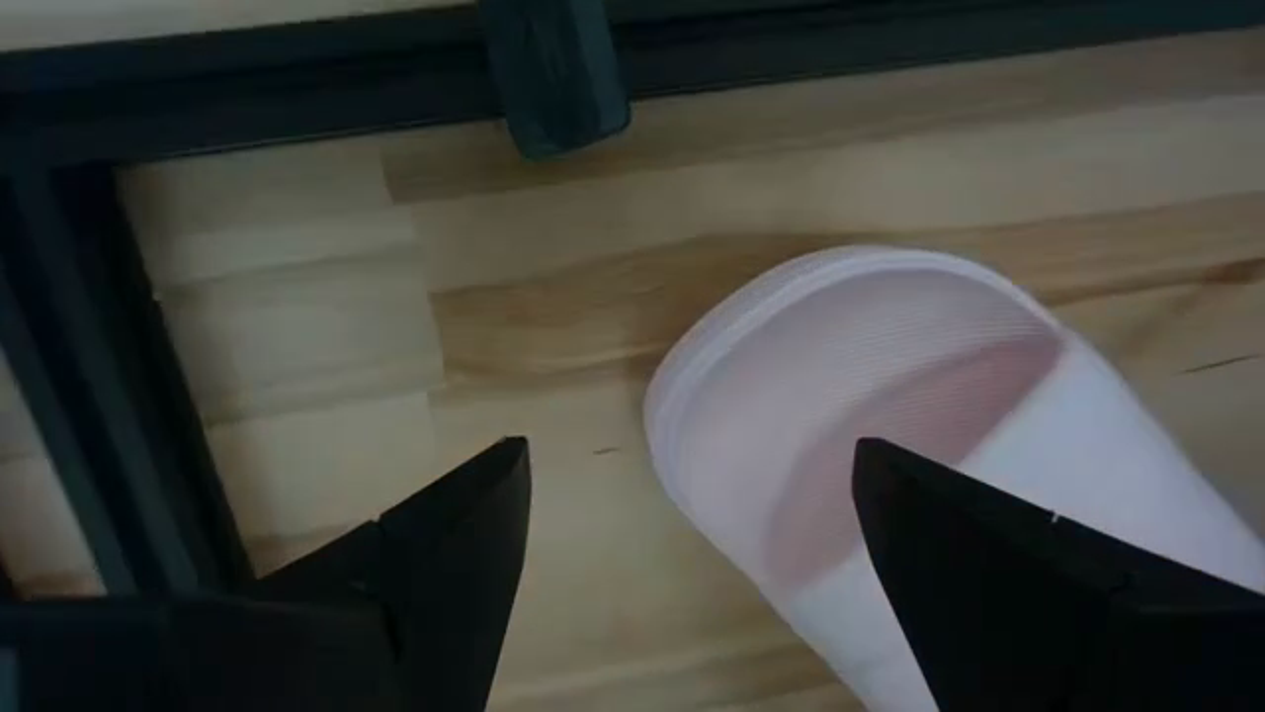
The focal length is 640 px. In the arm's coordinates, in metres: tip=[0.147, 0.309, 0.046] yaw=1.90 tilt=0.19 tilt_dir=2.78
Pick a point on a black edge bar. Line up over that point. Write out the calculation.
Black edge bar: pixel (82, 319)
Spot straight below the gripper: (660, 410)
Gap right in the picture ≈ -0.123 m
Gap up in the picture ≈ 0.024 m
Picture right, in the arm's axes = (cos(yaw), sin(yaw)) = (cos(1.90), sin(1.90)) = (-0.323, 0.946)
Picture up, in the arm's axes = (-sin(yaw), cos(yaw)) = (-0.946, -0.323)
Move = gap right × picture right + gap up × picture up = -0.123 × (-0.323, 0.946) + 0.024 × (-0.946, -0.323) = (0.017, -0.124) m
Target = tip + move = (0.147, 0.309) + (0.017, -0.124) = (0.164, 0.185) m
Length of the move = √(0.017² + (-0.124)²) = 0.125 m
Already lined up (within 0.02 m)? 0.125 ≥ 0.02, so no
